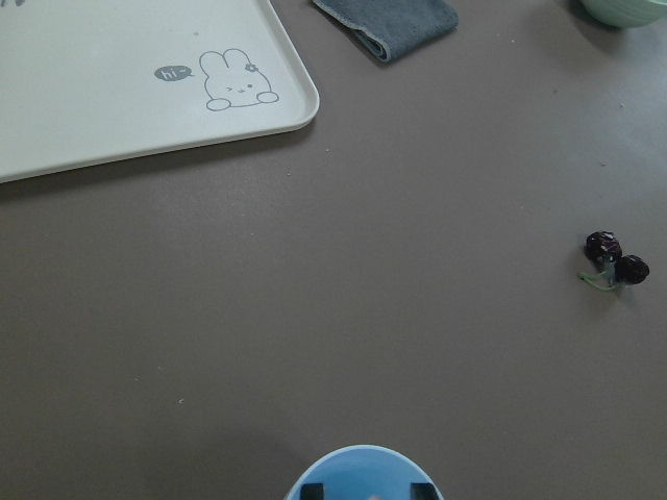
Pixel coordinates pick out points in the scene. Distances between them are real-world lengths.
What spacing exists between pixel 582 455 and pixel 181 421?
26.0 centimetres

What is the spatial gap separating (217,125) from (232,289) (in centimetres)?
13.4

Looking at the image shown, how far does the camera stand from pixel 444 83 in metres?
0.465

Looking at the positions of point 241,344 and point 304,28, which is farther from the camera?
point 304,28

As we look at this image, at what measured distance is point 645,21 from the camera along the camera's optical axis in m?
0.567

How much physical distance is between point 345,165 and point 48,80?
8.87 inches

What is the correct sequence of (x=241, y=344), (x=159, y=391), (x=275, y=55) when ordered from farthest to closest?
(x=275, y=55), (x=241, y=344), (x=159, y=391)

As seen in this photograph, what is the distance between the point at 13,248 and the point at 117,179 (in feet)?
0.250

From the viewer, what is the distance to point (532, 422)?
1.067 feet

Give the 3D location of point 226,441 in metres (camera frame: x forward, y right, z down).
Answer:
(0.272, -0.060, 0.106)

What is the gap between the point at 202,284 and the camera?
1.018ft

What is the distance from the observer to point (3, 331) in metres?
0.268

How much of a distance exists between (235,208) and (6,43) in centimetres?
21.1

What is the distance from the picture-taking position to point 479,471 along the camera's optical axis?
0.987 ft

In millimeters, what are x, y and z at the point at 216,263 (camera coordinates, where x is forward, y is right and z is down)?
(319, -78, 7)

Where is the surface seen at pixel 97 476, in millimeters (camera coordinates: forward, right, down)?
(248, -121, 115)

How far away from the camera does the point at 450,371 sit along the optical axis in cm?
32.7

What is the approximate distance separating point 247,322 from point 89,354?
91 millimetres

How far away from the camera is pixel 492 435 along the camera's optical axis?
12.36 inches

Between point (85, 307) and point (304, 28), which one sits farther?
point (304, 28)

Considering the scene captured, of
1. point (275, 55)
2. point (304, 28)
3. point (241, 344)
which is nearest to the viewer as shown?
point (241, 344)

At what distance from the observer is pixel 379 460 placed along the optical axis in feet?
0.713

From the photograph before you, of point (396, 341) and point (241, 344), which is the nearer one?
point (241, 344)
